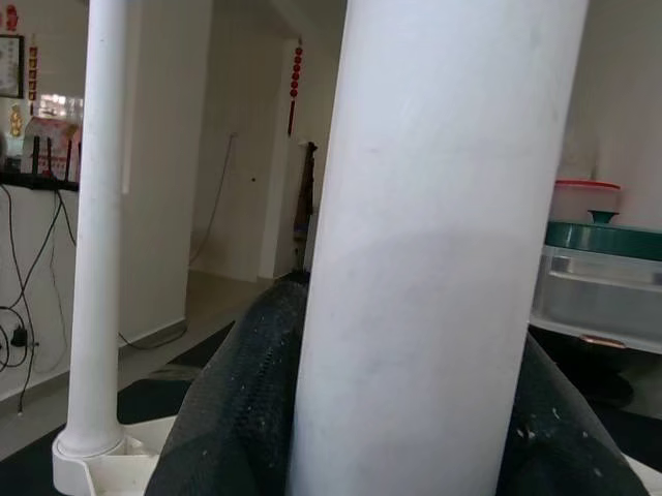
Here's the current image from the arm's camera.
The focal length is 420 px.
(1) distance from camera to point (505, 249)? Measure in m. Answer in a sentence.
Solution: In camera coordinates, point (505, 249) has a depth of 0.06 metres.
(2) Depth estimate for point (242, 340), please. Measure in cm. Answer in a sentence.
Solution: The distance from the camera to point (242, 340) is 7 centimetres.
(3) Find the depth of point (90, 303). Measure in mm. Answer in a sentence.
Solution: The estimated depth of point (90, 303) from the camera is 320 millimetres.
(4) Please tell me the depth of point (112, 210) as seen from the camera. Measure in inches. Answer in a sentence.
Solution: The depth of point (112, 210) is 12 inches.
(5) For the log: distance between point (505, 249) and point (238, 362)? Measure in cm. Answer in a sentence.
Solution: The vector from point (505, 249) to point (238, 362) has a length of 4 centimetres.
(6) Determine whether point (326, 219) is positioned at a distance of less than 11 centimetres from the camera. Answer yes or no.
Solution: yes
